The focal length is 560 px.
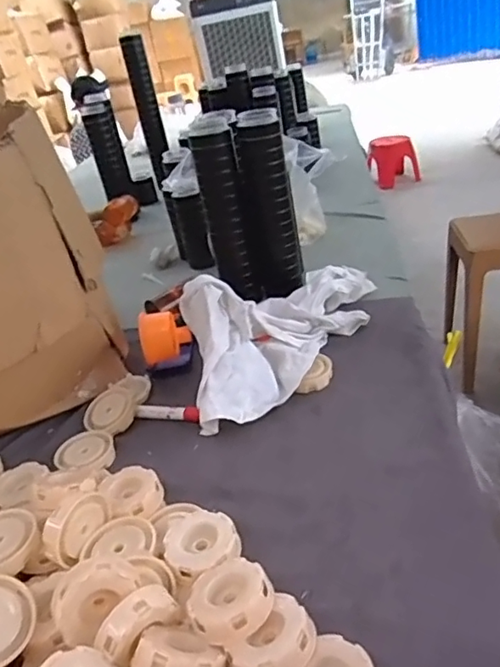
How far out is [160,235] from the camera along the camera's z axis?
4.263 feet

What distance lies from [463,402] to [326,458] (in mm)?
268

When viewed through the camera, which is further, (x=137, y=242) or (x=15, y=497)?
(x=137, y=242)

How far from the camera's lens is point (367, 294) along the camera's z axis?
90.4 centimetres

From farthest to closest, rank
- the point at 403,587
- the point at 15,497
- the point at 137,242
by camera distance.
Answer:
the point at 137,242, the point at 15,497, the point at 403,587

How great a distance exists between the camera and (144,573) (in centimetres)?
46.2

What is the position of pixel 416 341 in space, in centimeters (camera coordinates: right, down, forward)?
(22.7, 1.2, 75.3)

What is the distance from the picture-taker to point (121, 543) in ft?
1.67

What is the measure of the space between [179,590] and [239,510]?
11.2 centimetres

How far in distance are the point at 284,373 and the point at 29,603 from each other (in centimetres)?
38.1

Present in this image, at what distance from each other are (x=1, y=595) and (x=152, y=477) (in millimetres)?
173

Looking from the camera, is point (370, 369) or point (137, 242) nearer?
point (370, 369)

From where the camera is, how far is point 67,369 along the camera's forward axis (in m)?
0.75

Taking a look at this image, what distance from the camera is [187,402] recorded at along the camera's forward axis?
71.9cm

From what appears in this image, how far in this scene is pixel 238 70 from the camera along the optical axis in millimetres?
1485

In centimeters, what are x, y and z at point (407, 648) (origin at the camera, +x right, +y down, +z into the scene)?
(11.7, 23.5, 41.2)

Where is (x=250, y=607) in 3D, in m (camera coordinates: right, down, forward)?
(0.001, 0.205, 0.419)

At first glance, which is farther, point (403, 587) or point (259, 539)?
point (259, 539)

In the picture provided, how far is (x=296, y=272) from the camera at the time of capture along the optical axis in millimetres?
942

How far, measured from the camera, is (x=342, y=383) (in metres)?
0.71

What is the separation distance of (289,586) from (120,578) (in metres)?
0.14

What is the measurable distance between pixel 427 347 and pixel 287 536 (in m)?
0.35

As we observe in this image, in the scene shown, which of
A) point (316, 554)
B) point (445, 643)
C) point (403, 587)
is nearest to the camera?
point (445, 643)
